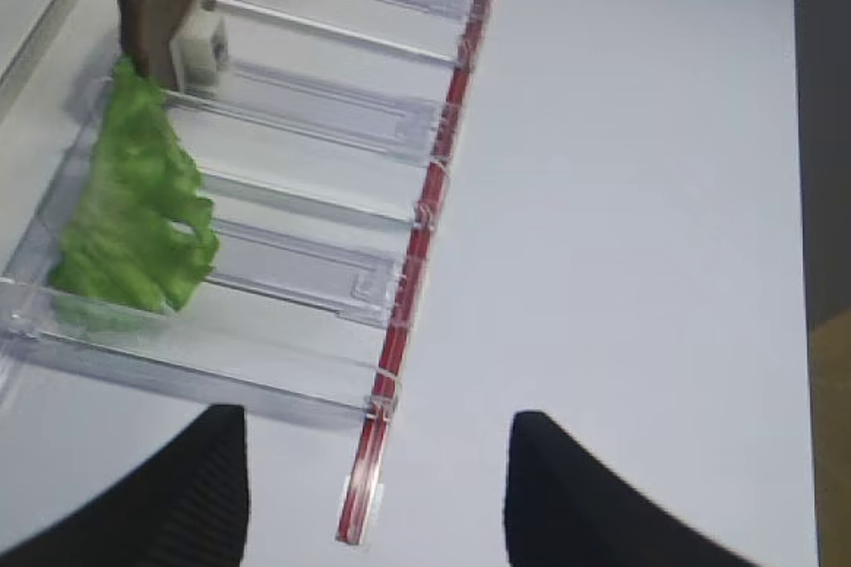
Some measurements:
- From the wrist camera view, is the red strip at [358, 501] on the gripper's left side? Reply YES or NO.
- YES
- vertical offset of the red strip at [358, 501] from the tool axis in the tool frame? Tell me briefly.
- Moving 0.127 m down aligns it.
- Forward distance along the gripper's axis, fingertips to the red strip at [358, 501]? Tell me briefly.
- Looks like 0.149 m.
